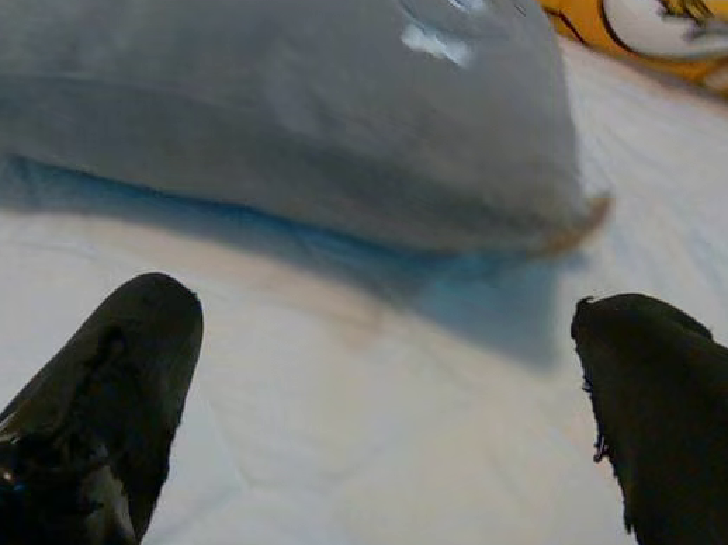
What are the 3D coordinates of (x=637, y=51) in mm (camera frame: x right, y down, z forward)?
(253, -205, 534)

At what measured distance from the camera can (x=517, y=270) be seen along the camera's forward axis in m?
0.328

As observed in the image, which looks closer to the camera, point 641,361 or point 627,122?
point 641,361

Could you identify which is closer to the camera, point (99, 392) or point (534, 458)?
point (99, 392)

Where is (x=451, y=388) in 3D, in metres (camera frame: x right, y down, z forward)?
(0.041, 0.055, 0.273)

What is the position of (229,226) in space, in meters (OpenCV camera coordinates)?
(-0.082, -0.027, 0.345)

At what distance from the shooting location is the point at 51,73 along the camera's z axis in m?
0.268

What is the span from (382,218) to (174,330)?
185mm

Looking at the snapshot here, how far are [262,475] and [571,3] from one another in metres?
0.557

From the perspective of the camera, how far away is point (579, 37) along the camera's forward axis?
1.898 feet

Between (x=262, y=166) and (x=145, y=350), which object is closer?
(x=145, y=350)

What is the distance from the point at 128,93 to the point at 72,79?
30 mm

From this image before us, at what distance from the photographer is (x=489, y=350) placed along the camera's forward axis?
0.288 m

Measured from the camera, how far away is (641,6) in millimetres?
528

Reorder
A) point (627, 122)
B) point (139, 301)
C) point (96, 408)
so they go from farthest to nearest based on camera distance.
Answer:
1. point (627, 122)
2. point (139, 301)
3. point (96, 408)

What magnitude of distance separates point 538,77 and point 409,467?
177 mm

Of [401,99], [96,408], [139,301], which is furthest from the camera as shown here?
[401,99]

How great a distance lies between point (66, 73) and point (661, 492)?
0.289 metres

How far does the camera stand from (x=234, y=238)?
33.8cm

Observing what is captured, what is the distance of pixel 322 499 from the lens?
24.2 centimetres

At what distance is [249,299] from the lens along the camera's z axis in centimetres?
30.5

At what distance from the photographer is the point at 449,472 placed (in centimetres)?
24.8

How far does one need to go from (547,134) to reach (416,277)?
11.6 cm
